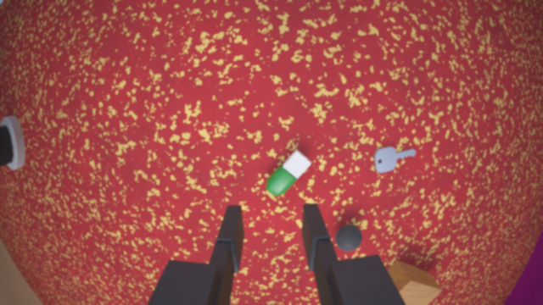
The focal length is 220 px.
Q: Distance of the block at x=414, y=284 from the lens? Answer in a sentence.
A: The picture puts the block at x=414, y=284 at a depth of 17.7 cm.
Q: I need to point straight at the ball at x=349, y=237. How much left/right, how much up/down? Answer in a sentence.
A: Before approaching the ball at x=349, y=237, the arm must first move 6.9 cm to the right and 6.6 cm down.
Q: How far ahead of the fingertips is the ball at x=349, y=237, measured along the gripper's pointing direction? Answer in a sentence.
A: The approach-axis offset between the TCP and the ball at x=349, y=237 is 6.2 cm.
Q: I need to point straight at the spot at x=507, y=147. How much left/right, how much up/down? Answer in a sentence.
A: To face the spot at x=507, y=147 head-on, the hand should translate 33.4 cm to the right and 1.3 cm up.
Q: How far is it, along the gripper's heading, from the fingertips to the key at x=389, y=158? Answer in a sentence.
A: The remaining forward travel before the fingers are even with the key at x=389, y=158 is 8.5 cm.
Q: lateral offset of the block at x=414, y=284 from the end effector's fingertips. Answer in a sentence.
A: Centering the tool tip on the block at x=414, y=284 calls for a sideways translation of 16.1 cm to the right.
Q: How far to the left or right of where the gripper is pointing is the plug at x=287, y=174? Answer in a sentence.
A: The left/right displacement of the plug at x=287, y=174 relative to the tool tip is 1.3 cm to the right.
